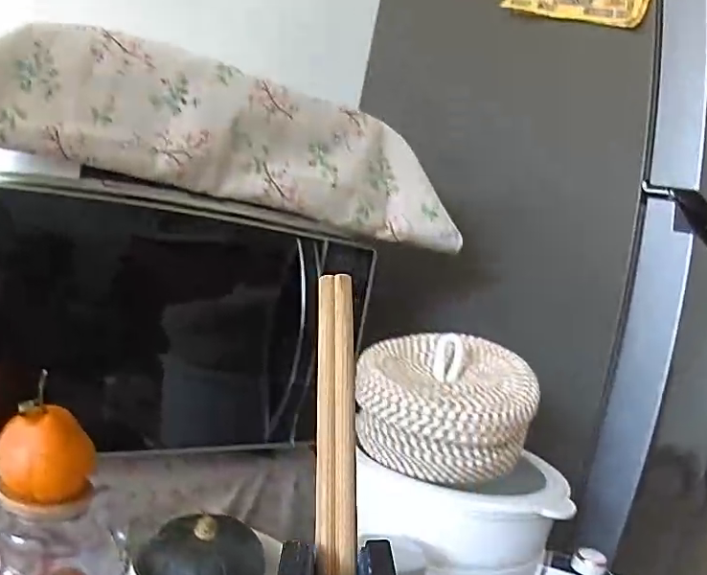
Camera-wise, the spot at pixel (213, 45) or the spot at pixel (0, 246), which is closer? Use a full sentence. The spot at pixel (213, 45) and the spot at pixel (0, 246) differ in depth, and the closer of them is the spot at pixel (0, 246).
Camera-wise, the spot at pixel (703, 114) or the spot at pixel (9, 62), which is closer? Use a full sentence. The spot at pixel (703, 114) and the spot at pixel (9, 62) differ in depth, and the closer of them is the spot at pixel (9, 62).
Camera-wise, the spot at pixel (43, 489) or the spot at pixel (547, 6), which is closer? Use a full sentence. The spot at pixel (43, 489) and the spot at pixel (547, 6) differ in depth, and the closer of them is the spot at pixel (43, 489).
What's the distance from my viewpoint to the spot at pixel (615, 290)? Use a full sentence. From the viewpoint of this photo, the spot at pixel (615, 290) is 65.8 cm away.
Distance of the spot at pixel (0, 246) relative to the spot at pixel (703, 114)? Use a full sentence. The Euclidean distance from the spot at pixel (703, 114) to the spot at pixel (0, 246) measures 73.8 cm.
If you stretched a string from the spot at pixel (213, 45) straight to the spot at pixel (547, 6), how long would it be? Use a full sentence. Measured point to point, the spot at pixel (213, 45) and the spot at pixel (547, 6) are 51.3 cm apart.
